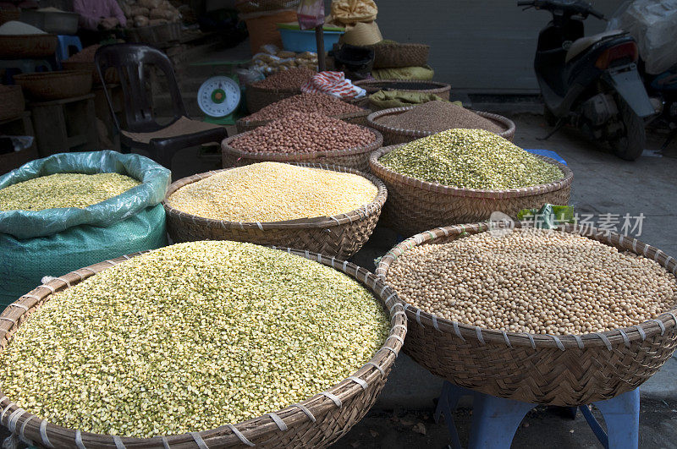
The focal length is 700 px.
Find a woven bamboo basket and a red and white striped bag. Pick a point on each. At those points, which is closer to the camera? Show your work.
Woven bamboo basket: at (284, 232), depth ≈ 174.6 cm
Red and white striped bag: at (332, 85), depth ≈ 305.8 cm
Comparison: 174.6 < 305.8
Closer: woven bamboo basket
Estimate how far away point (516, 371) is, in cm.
146.0
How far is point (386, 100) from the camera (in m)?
2.948
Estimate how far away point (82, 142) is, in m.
3.564
